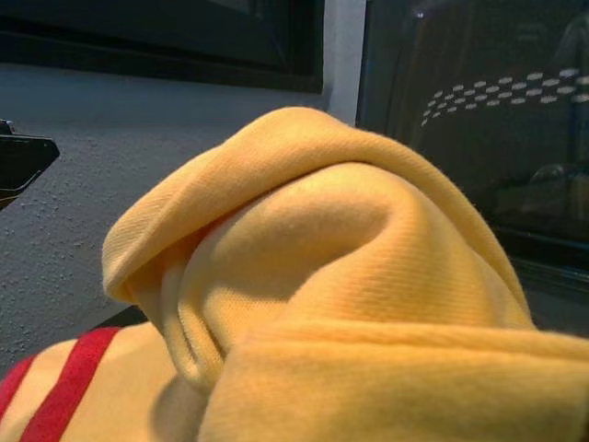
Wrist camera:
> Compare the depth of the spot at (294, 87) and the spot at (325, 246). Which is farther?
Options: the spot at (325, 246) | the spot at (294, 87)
the spot at (294, 87)
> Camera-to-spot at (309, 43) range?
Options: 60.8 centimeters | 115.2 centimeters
60.8 centimeters
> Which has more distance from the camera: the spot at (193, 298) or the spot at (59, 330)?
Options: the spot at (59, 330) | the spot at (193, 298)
the spot at (59, 330)
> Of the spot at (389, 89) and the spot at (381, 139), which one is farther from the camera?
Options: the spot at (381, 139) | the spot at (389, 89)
the spot at (389, 89)
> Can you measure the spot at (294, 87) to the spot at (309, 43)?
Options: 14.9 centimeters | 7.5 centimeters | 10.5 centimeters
7.5 centimeters
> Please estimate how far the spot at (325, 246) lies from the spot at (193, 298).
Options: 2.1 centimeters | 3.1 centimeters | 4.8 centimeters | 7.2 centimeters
3.1 centimeters
